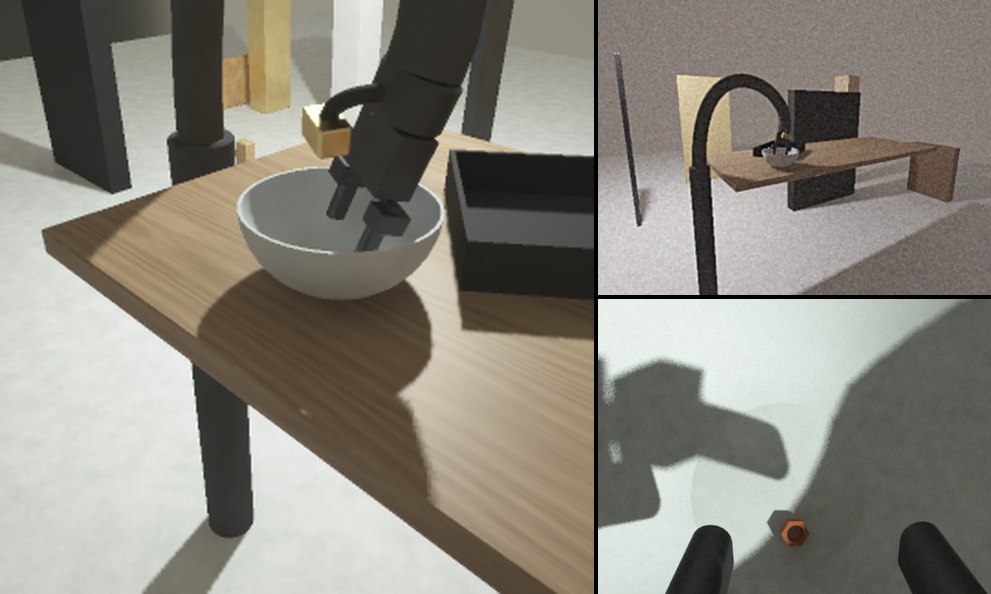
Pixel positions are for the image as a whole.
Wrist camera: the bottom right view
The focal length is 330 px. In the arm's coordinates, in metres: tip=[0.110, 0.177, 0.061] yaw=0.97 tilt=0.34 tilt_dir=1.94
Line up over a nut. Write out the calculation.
Nut: at (800, 537)
Spot straight below the gripper: (796, 523)
Error right in the image: about 0.002 m
Error up in the image: about -0.006 m
Image right, in the arm's axes = (cos(yaw), sin(yaw)) = (cos(0.97), sin(0.97)) = (0.565, 0.825)
Image up, in the arm's axes = (-sin(yaw), cos(yaw)) = (-0.825, 0.565)
Move = error right * image right + error up * image up = 0.002 * (0.565, 0.825) + (-0.006) * (-0.825, 0.565) = (0.006, -0.002) m
Target = tip + move = (0.110, 0.177) + (0.006, -0.002) = (0.116, 0.175) m
Length of the move = sqrt(0.006^2 + (-0.002)^2) = 0.006 m
Lined up before the move (within 0.02 m)? 0.006 < 0.02, so yes
